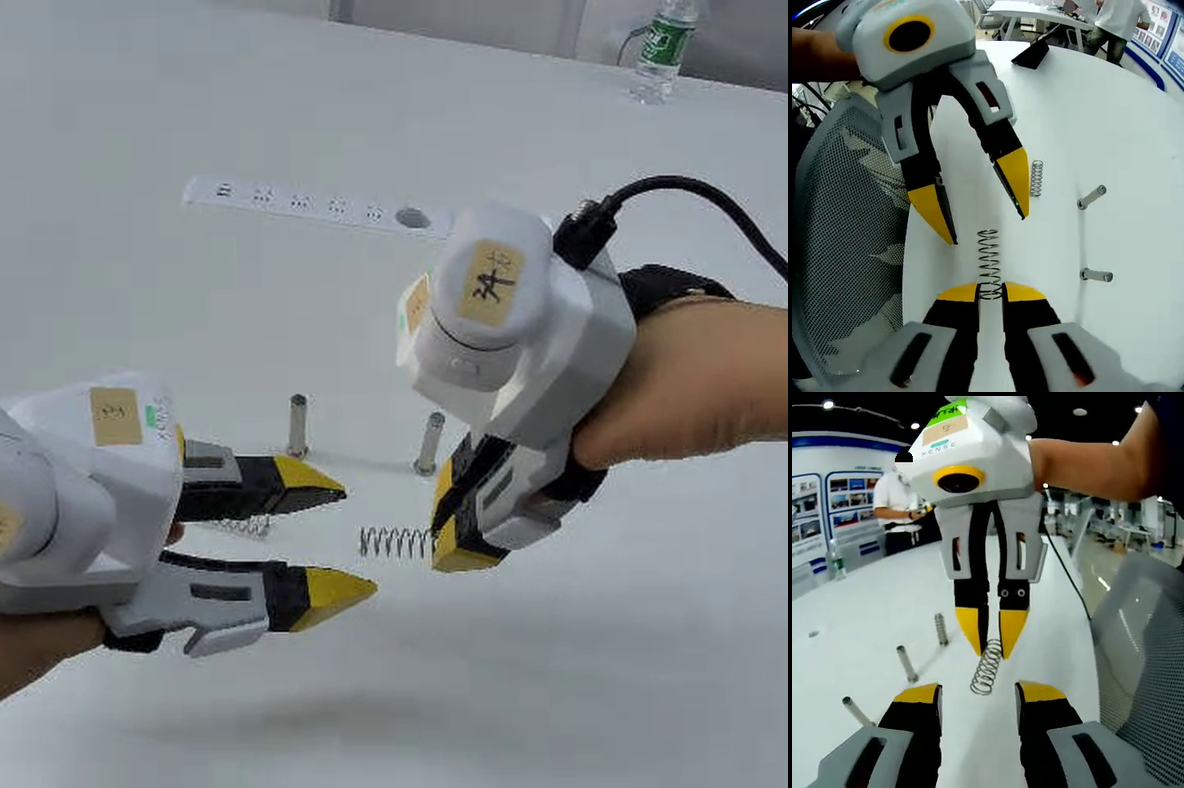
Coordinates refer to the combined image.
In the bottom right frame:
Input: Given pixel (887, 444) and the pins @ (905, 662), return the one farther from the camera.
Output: Pixel (887, 444).
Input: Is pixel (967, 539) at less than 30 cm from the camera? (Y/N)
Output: Y.
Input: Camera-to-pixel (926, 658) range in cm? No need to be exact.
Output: About 27 cm.
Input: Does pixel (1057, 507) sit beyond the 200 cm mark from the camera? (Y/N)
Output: Y.
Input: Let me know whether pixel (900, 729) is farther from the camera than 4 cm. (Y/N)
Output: Y.
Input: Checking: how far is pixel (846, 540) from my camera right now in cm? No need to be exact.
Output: About 181 cm.
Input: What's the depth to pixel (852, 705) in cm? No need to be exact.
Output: About 13 cm.
